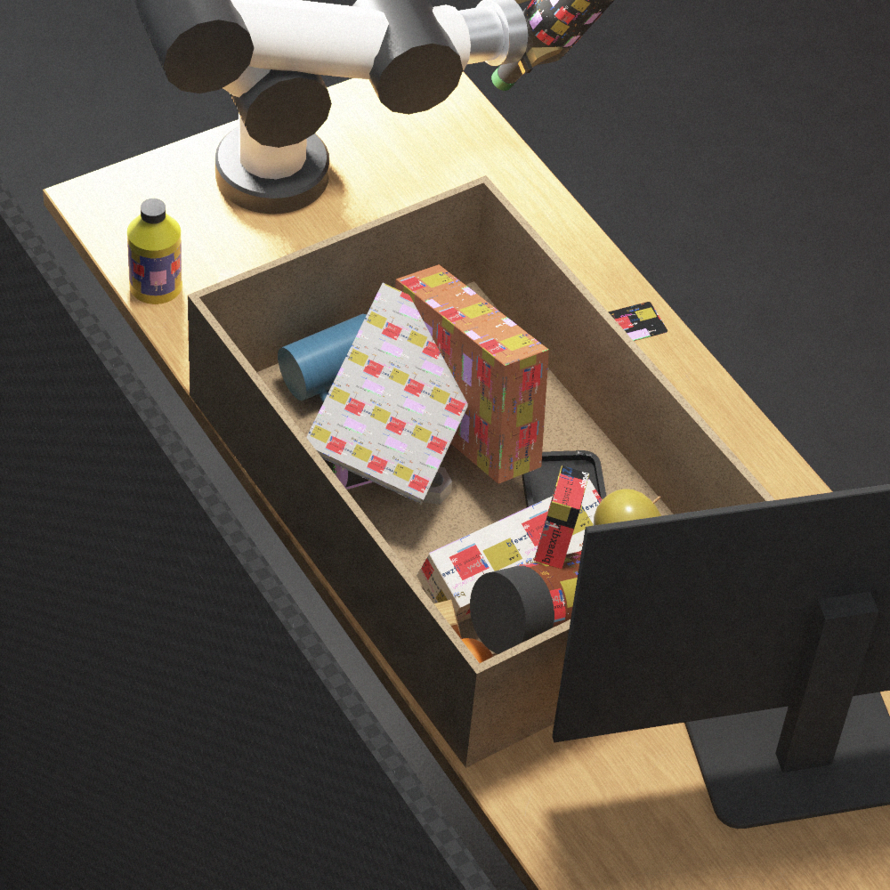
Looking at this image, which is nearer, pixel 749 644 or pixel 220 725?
pixel 220 725

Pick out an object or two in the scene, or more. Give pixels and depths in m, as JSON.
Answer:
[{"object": "box", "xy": [486, 373], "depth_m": 2.895}]

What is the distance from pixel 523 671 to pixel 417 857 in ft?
2.135

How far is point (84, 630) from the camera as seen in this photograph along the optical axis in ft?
8.984

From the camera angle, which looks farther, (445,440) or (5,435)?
(445,440)

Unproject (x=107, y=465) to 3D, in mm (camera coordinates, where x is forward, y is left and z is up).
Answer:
(2428, 310, -18)

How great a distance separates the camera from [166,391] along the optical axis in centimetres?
429.9

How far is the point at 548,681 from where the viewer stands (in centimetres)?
274.8

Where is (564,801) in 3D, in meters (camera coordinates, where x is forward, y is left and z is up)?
(2.759, -0.125, -0.372)

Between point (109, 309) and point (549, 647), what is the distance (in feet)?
6.191

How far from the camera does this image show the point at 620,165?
185.38 inches

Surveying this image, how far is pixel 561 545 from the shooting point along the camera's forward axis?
2765 millimetres

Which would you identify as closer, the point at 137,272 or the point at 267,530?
the point at 137,272

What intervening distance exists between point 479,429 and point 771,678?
1.526 ft

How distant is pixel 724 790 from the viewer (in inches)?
108.97

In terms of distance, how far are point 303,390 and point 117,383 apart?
0.758 m

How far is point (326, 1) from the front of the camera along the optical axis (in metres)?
4.951

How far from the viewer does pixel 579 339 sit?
305.1 centimetres
